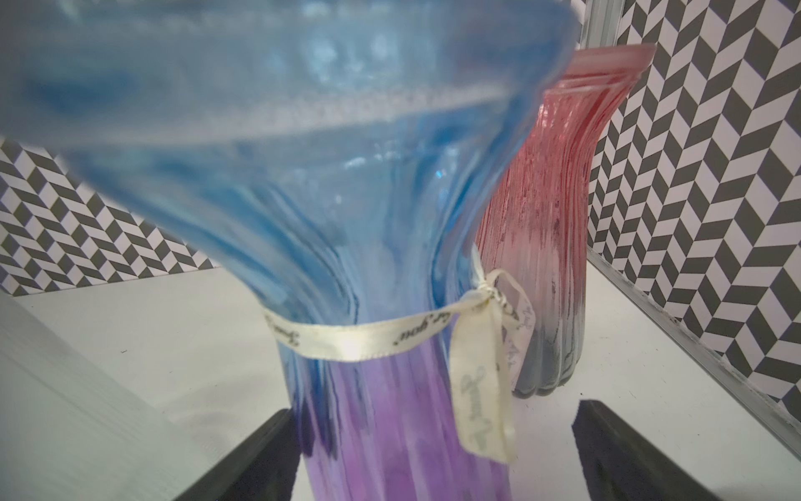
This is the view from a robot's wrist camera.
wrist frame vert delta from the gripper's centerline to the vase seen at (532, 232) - 25 millimetres up
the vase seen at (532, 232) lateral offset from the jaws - 68 millimetres right
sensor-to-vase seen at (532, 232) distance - 170 millimetres
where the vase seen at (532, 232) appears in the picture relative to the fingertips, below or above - above
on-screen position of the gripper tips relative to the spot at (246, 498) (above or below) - above
